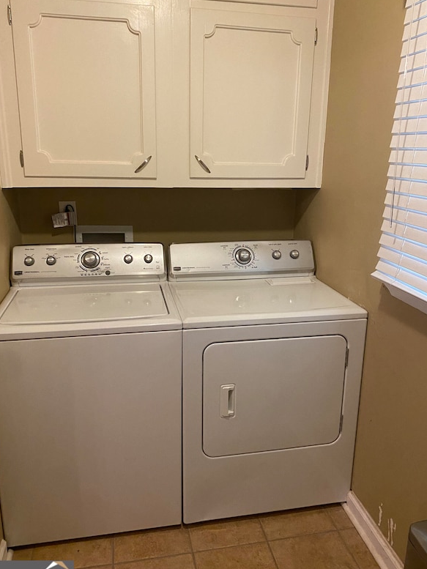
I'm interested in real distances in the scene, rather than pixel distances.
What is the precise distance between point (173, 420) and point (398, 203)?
1.09 m

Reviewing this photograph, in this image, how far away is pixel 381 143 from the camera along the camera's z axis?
1.55 metres

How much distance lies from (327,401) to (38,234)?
1.49m

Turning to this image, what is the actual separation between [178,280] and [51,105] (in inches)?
34.4

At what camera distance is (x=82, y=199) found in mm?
2116

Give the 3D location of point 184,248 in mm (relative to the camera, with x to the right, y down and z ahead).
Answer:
(-130, -163, 2038)

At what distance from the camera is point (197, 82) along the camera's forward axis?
1767mm

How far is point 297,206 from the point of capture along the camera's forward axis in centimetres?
231

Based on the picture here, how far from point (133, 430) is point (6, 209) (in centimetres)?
103

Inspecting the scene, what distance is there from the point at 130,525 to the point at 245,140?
63.4 inches

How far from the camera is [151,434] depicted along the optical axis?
165cm

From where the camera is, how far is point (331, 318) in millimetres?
1684

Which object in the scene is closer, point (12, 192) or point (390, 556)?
point (390, 556)

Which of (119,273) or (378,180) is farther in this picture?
(119,273)

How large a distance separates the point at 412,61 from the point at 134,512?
1.84 m

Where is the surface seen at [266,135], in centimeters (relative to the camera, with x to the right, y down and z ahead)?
(23, -63, 189)

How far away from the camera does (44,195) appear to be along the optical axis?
81.8 inches

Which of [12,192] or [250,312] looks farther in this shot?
[12,192]

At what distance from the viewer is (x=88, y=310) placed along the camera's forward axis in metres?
1.64

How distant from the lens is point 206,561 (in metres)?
1.66

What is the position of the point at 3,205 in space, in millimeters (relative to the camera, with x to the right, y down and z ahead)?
(-836, -315, 1781)
